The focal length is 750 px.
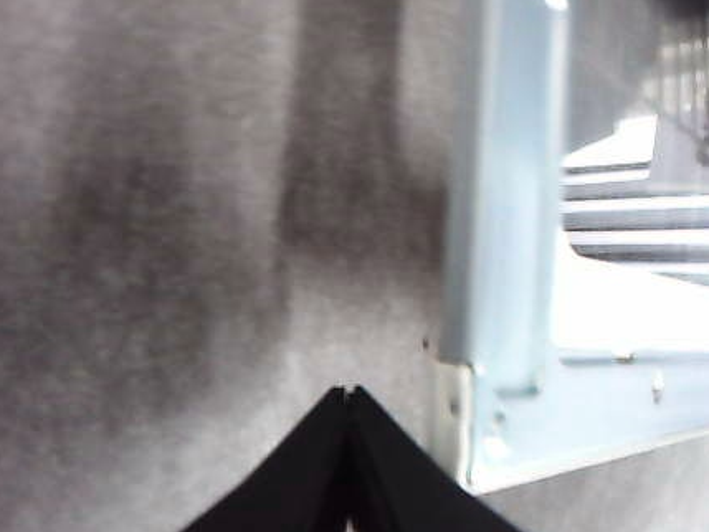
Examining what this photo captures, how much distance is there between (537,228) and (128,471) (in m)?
0.081

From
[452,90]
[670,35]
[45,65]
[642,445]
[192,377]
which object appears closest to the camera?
[45,65]

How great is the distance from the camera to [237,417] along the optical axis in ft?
0.471

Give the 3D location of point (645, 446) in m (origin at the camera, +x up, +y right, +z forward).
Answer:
(-0.041, 0.065, 0.171)

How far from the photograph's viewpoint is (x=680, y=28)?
0.303 meters

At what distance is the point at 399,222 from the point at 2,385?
0.097 m

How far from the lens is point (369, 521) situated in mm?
98

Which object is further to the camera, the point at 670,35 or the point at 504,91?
the point at 670,35

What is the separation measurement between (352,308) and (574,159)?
10.8 cm

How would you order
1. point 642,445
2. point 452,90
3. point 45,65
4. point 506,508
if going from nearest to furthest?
point 45,65, point 642,445, point 452,90, point 506,508

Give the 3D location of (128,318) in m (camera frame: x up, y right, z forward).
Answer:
(-0.009, -0.037, 0.124)

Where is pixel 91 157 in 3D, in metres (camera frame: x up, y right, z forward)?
(0.017, -0.041, 0.118)

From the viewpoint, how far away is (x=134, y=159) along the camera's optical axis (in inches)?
4.86

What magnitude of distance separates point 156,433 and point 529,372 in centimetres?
6.5

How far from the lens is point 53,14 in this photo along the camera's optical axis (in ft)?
0.366

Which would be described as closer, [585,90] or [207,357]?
[207,357]

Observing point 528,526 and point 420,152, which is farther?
point 528,526

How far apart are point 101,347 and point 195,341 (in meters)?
0.019

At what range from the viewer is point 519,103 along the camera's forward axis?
0.126 metres

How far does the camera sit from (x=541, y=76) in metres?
0.131

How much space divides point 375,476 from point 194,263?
5.5 centimetres

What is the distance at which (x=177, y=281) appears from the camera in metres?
0.131

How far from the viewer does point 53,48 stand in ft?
0.367
